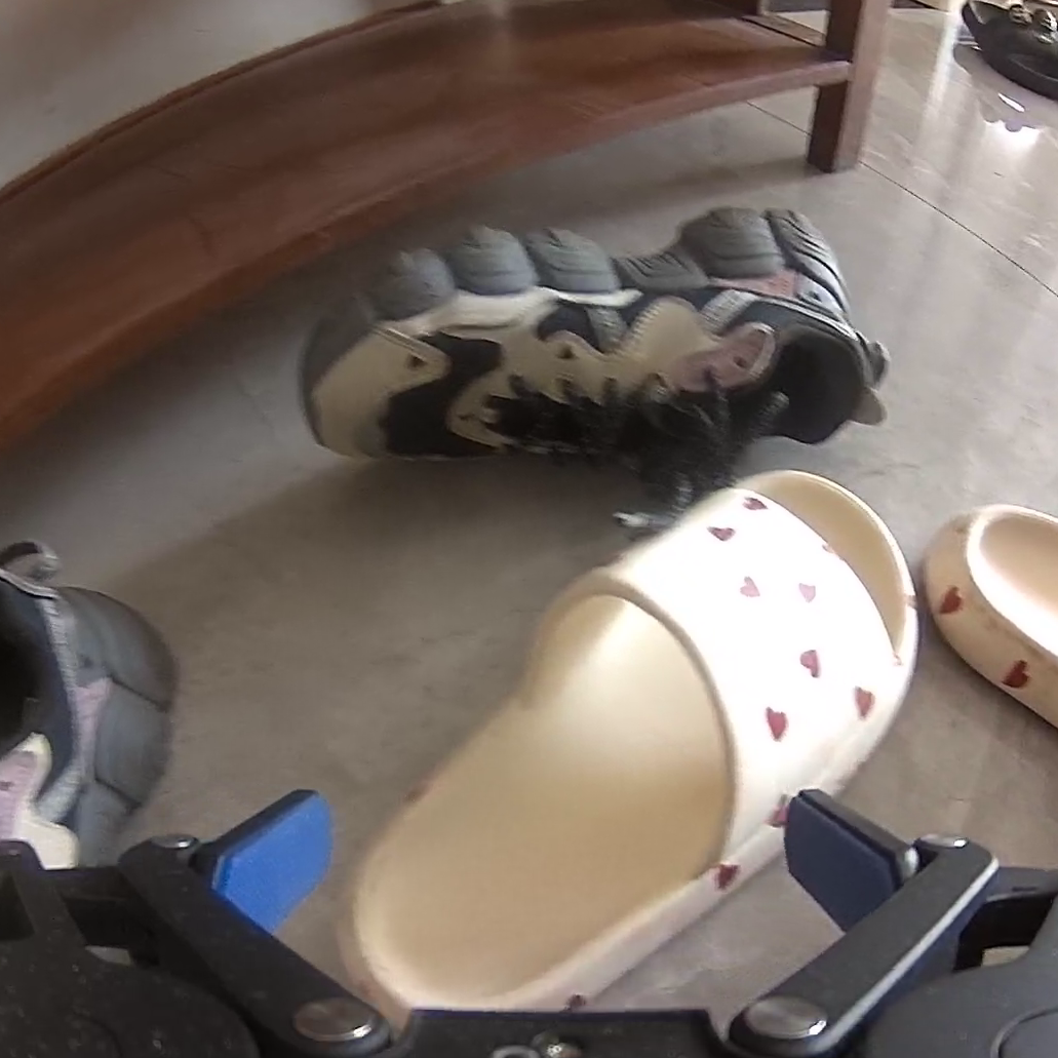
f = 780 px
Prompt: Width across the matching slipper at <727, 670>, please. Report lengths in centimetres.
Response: 10.0 cm

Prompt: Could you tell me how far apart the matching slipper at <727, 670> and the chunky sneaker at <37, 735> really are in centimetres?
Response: 20.7 cm

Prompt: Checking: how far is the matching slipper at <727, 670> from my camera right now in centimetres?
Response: 20.0 cm

